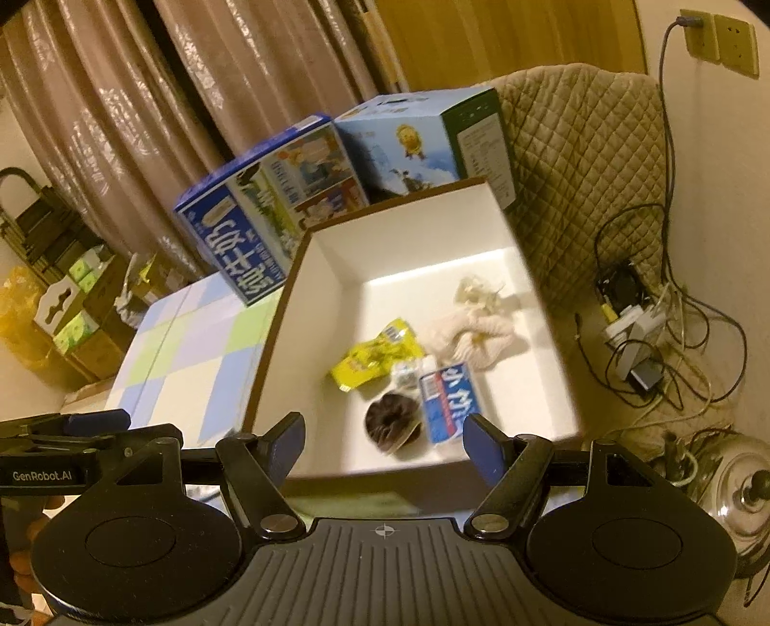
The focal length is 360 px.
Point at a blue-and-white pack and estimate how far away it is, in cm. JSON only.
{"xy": [447, 394], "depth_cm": 32.7}
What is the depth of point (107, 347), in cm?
112.1
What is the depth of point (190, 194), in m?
0.473
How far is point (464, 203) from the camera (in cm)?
43.3
